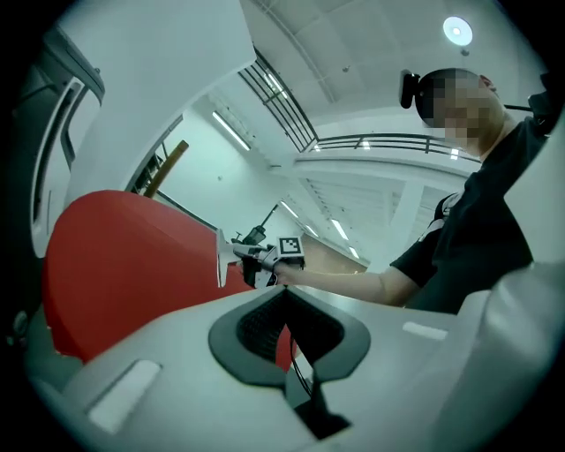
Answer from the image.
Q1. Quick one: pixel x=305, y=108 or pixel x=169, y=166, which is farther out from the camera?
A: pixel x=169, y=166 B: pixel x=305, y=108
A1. B

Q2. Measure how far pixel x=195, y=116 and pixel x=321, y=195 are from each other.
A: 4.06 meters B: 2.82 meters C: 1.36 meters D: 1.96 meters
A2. A

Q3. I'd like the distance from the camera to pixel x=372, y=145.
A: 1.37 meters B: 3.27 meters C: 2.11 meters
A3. C

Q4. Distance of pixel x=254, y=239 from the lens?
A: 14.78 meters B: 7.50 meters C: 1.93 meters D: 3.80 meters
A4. D

